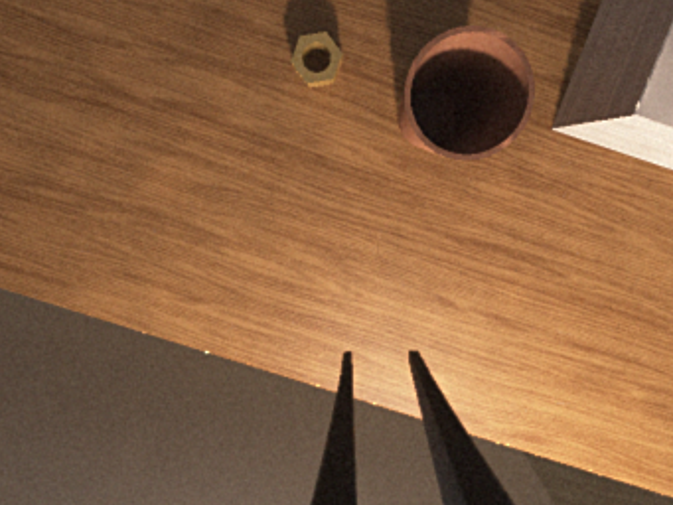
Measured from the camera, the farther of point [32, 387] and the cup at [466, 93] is point [32, 387].
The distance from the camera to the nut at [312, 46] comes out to 11.2 inches.
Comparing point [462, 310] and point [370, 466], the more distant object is point [370, 466].
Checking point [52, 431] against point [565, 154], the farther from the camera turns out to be point [52, 431].
